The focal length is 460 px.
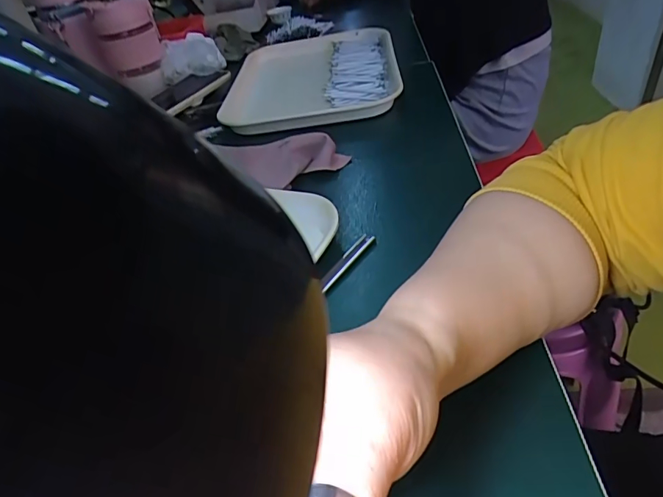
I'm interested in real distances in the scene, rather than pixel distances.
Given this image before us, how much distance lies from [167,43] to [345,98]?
341 millimetres

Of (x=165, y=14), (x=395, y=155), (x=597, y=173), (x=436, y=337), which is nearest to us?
(x=436, y=337)

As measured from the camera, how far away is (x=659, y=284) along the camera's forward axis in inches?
10.22

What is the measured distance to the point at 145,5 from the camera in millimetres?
669

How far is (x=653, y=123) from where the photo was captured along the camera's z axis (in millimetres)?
231

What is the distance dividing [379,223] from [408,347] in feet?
0.744

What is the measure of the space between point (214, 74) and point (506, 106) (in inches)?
22.79

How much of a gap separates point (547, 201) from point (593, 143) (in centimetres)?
4.4

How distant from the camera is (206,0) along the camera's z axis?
0.932 m

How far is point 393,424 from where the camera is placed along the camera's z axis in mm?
136

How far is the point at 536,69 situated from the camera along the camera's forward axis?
2.952 feet

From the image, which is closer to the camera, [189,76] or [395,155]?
[395,155]

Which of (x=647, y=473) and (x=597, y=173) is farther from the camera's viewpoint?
(x=647, y=473)

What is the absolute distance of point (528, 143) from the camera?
3.413 feet

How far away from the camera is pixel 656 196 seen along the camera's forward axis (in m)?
0.220

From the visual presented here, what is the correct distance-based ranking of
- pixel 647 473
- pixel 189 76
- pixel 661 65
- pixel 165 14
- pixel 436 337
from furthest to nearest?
pixel 661 65, pixel 165 14, pixel 189 76, pixel 647 473, pixel 436 337

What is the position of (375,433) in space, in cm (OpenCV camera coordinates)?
(1.3, 5.3, 13.2)

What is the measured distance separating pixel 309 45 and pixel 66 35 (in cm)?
36.1

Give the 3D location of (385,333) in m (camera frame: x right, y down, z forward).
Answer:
(0.020, 0.032, 0.172)

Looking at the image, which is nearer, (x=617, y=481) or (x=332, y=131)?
(x=617, y=481)

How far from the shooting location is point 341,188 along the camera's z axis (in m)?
0.434

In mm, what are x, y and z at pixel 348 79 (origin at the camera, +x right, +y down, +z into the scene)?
(23, -226, 616)

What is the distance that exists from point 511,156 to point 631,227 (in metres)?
0.868
